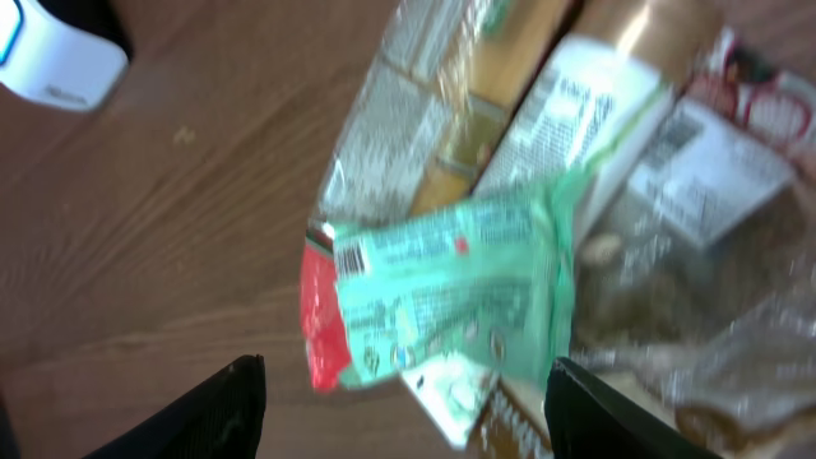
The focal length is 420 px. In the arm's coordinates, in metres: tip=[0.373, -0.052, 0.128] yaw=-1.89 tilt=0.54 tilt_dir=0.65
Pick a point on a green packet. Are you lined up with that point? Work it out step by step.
Green packet: at (454, 284)
Spot straight below the gripper: (484, 301)
Offset right in the picture ≈ -0.014 m
Offset up in the picture ≈ 0.004 m
Picture right, in the arm's axes = (cos(yaw), sin(yaw)) = (cos(-1.89), sin(-1.89)) = (-0.314, -0.949)
Picture up, in the arm's axes = (-sin(yaw), cos(yaw)) = (0.949, -0.314)
Move = offset right · picture right + offset up · picture up = -0.014 · (-0.314, -0.949) + 0.004 · (0.949, -0.314) = (0.008, 0.012) m
New position = tip + move = (0.373, -0.052) + (0.008, 0.012) = (0.381, -0.040) m
Length of the move = √(0.008² + 0.012²) = 0.014 m
Lined up (within 0.02 m)? 0.014 < 0.02, so yes
